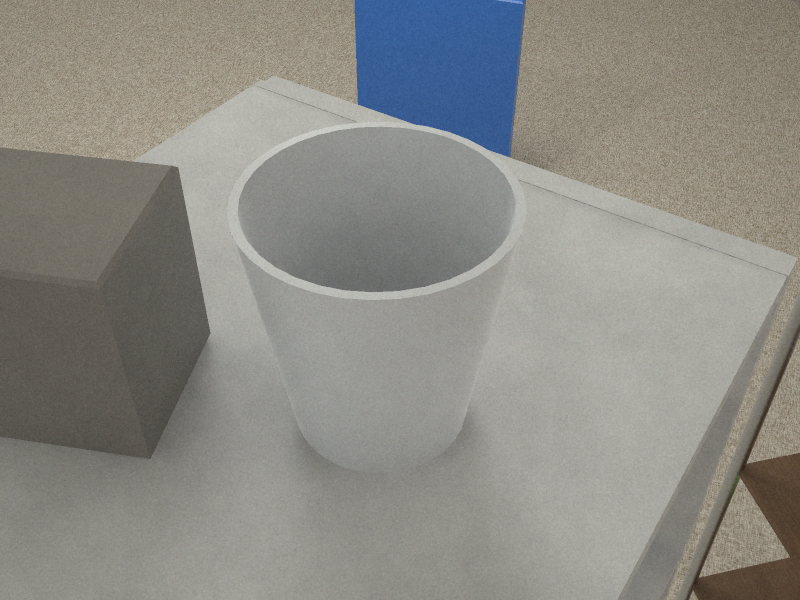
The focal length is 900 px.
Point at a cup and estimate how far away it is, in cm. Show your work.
Location: (378, 236)
Edges: (346, 124), (455, 436)
Size in pixels = sqrt((455 - 346)^2 + (436 - 124)^2) = 330 px
Real size ≈ 10.8 cm
Distance from the camera = focal length * real size / size in pixels = 900 * 10.8 / 330 = 29.5 cm
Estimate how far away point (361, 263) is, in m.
0.316
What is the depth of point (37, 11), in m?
3.456
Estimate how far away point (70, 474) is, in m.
0.296
